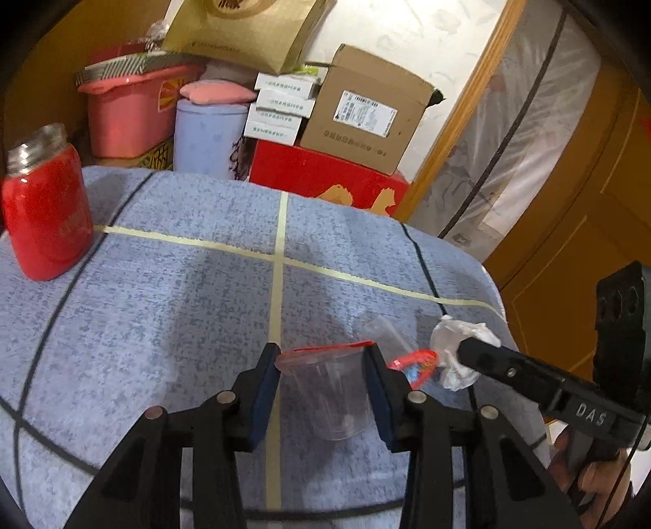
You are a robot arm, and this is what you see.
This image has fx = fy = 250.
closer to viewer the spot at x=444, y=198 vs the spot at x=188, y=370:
The spot at x=188, y=370.
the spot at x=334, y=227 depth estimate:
9.8 inches.
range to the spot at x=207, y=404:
2.8 inches.
